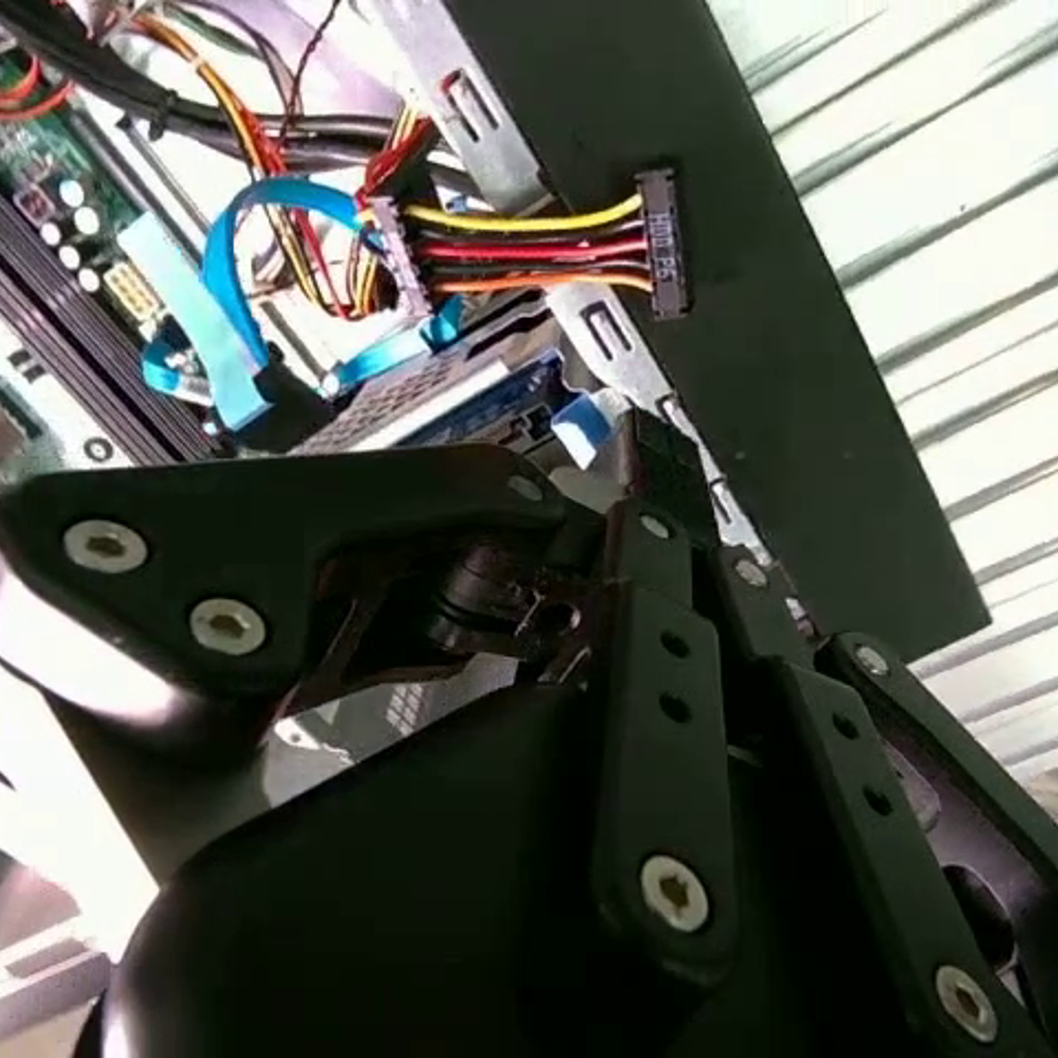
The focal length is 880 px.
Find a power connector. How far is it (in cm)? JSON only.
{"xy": [655, 230], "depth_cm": 14.2}
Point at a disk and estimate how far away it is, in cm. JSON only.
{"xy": [459, 404], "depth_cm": 20.2}
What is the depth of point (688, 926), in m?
0.062
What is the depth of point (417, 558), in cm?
10.4
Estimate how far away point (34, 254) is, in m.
0.310
